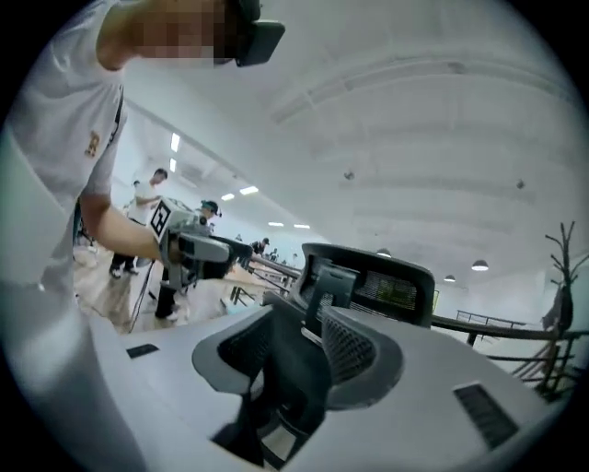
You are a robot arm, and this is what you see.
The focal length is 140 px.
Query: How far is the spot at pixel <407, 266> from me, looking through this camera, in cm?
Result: 18.2 centimeters
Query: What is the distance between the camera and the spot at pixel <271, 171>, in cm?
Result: 258.7 centimeters
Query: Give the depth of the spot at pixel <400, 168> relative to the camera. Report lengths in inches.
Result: 101.8 inches
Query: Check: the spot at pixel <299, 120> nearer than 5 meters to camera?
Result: yes
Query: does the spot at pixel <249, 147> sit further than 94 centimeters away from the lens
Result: yes
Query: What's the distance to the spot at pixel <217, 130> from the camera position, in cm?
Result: 169.6 centimeters
